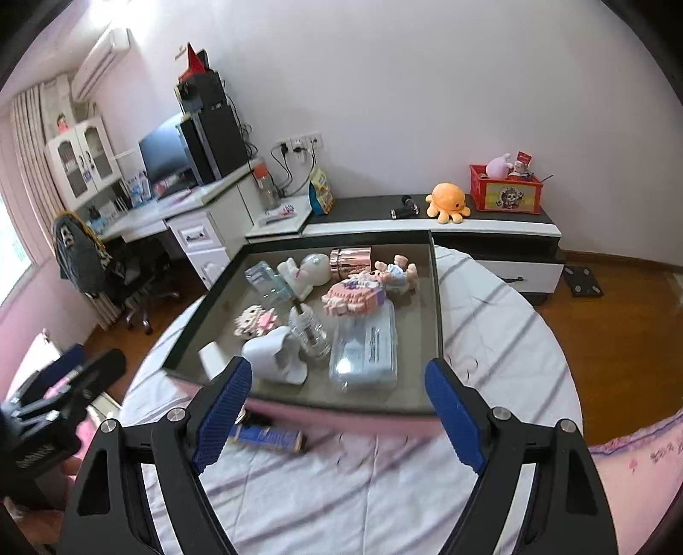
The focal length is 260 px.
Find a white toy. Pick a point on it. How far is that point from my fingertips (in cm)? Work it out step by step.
Where the fingertips would meet: at (338, 364), depth ≈ 12.9 cm
White toy: at (305, 273), depth ≈ 32.6 cm
Ahead = object depth - fingertip depth = 32.6 - 12.9 = 19.7 cm
Right of the fingertips ≈ -4.0 cm
Down from the fingertips ≈ -6.0 cm
Distance = √(ahead² + right² + down²) = √(19.7² + (-4.0)² + (-6.0)²) = 21.0 cm
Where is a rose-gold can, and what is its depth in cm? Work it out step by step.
Position in the image: (350, 261)
Opposite edges: (330, 265), (371, 262)
Size in the image = √((371 - 330)² + (265 - 262)²) = 41 px
Actual size ≈ 5.1 cm
Depth = focal length · actual size / size in the image = 260 · 5.1 / 41 = 32.3 cm
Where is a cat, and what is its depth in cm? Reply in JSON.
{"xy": [254, 320], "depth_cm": 29.9}
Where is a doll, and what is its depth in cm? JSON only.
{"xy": [395, 273], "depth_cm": 28.8}
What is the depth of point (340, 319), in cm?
26.6
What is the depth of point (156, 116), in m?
1.156
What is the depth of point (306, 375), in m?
0.257
